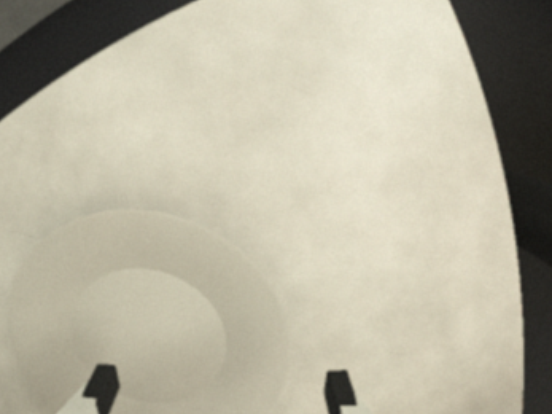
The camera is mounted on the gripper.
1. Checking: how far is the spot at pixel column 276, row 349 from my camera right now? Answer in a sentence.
The image puts the spot at pixel column 276, row 349 at a depth of 228 mm.
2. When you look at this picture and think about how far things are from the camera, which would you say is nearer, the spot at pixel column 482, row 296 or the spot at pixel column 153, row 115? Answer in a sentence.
From the camera's viewpoint, the closer of the spot at pixel column 482, row 296 and the spot at pixel column 153, row 115 is the spot at pixel column 153, row 115.
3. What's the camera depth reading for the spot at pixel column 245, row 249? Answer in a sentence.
Seen from the camera, the spot at pixel column 245, row 249 lies at a depth of 229 mm.
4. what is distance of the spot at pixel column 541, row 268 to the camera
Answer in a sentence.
From the viewpoint of this photo, the spot at pixel column 541, row 268 is 977 mm away.
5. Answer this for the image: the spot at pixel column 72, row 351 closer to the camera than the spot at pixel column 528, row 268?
yes
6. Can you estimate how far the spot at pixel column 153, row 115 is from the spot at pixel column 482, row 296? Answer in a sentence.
Between the spot at pixel column 482, row 296 and the spot at pixel column 153, row 115, the distance is 246 mm.
